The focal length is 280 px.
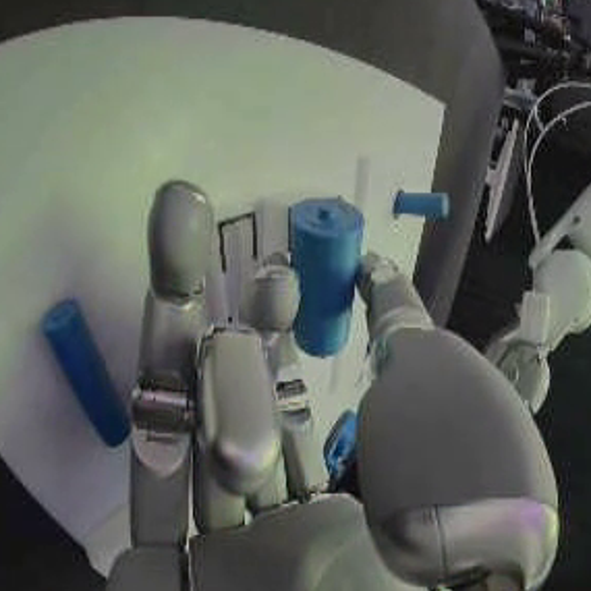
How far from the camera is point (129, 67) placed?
0.078 metres

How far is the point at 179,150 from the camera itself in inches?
4.01

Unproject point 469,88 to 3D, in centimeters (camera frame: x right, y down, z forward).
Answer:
(23.1, -24.1, 30.4)

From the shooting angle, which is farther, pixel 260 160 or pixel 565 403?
pixel 565 403

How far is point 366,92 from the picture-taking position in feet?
0.540

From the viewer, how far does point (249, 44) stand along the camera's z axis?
105 millimetres

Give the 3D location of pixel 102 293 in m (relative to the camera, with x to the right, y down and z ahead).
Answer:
(-0.075, -0.002, 0.095)

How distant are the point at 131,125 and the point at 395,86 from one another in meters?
0.182

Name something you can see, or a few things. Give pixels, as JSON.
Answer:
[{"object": "upright blue cylinder", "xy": [324, 266]}]

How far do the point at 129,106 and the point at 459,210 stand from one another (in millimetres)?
484

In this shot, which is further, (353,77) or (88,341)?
(353,77)

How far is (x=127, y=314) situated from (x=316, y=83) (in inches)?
5.06

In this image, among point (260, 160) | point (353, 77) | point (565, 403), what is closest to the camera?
point (260, 160)

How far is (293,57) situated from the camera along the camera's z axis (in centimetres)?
12.2

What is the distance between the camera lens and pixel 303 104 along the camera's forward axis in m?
0.136

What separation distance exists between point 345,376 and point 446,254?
0.300 meters

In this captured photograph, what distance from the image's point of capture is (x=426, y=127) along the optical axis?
24.0 cm

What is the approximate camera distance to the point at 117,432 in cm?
10.0
